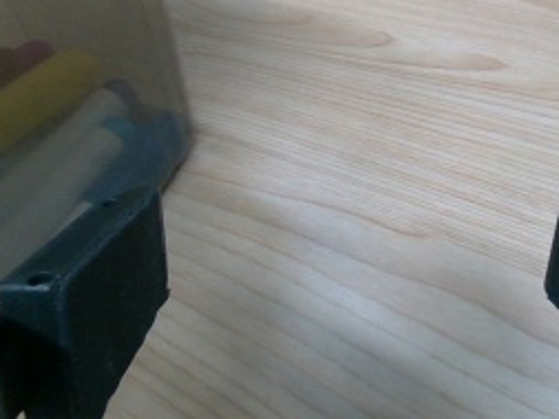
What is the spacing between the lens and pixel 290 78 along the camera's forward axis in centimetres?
20.8

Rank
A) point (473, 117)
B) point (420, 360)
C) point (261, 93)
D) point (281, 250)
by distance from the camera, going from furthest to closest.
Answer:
point (261, 93) > point (473, 117) > point (281, 250) > point (420, 360)

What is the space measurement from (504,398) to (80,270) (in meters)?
0.111

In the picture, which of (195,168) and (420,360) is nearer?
(420,360)

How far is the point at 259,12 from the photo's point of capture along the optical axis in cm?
24.0

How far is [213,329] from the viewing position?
147mm

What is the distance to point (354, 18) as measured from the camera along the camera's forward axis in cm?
22.7

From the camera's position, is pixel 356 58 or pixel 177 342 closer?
pixel 177 342

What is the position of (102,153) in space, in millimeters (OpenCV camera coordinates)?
(-53, -17, 148)

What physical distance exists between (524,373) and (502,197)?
0.059 meters

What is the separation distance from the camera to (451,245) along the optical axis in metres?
0.152

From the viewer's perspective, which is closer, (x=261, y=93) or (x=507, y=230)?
(x=507, y=230)

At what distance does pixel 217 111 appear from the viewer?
0.662 feet

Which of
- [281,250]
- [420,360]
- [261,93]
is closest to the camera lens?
[420,360]

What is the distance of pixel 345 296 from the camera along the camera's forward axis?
14.7 centimetres

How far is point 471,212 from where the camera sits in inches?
6.21

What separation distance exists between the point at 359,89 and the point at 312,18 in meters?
0.057

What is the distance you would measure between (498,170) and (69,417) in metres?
0.150

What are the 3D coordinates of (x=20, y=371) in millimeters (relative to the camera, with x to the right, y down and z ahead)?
(-34, 22, 67)

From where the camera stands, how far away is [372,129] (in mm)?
185

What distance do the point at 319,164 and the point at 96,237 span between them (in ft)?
0.369

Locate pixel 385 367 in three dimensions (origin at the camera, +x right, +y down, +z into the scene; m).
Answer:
(0.030, 0.044, 0.133)

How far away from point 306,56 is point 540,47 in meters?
0.103
